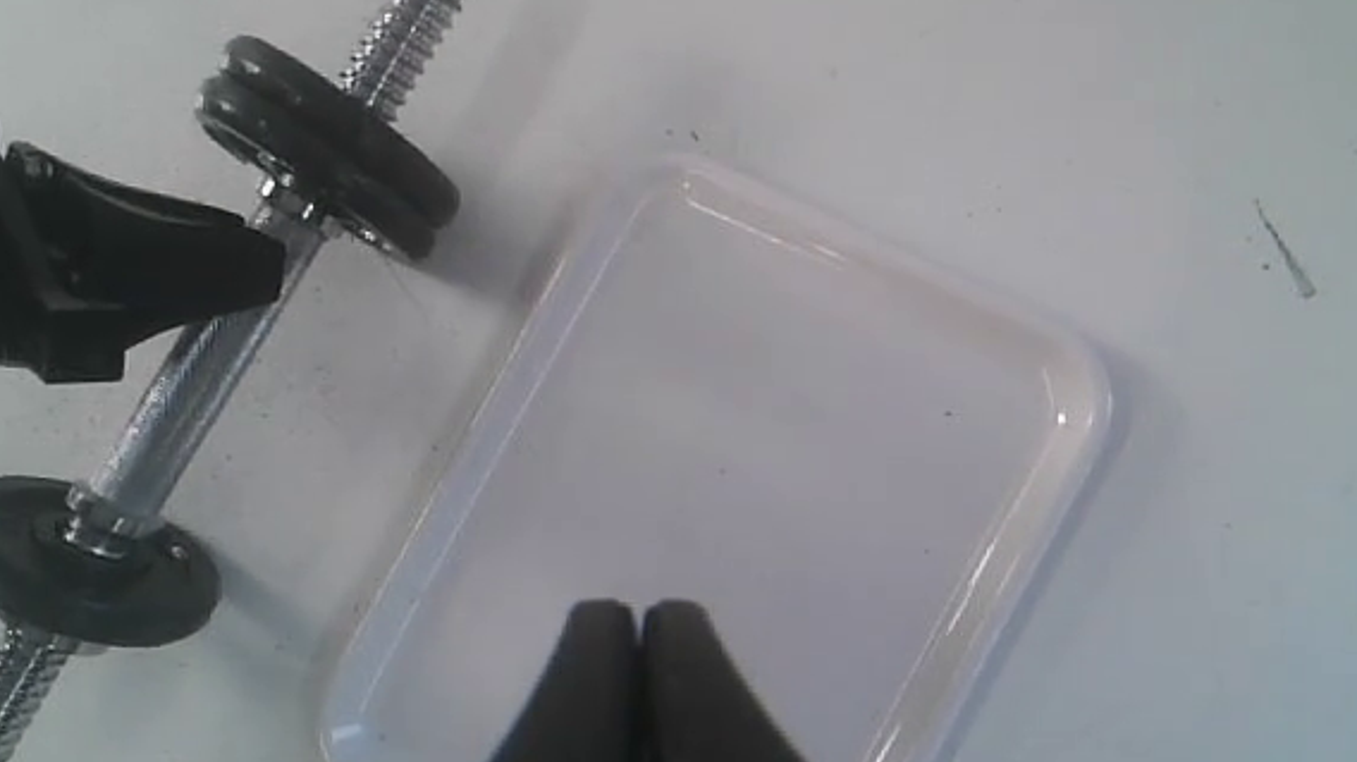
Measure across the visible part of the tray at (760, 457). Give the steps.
True size: about 20.7 cm
Opposite edges: (464, 433), (964, 703)
Size in pixels = sqrt((964 - 464)^2 + (703 - 433)^2) = 568 px
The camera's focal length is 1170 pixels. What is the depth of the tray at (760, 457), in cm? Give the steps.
Depth = focal length * true size / size in pixels = 1170 * 20.7 / 568 = 42.6 cm
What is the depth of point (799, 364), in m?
0.44
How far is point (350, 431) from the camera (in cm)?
46.6
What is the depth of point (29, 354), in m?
0.35
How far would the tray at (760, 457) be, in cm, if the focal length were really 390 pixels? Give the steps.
Depth = focal length * true size / size in pixels = 390 * 20.7 / 568 = 14.2 cm
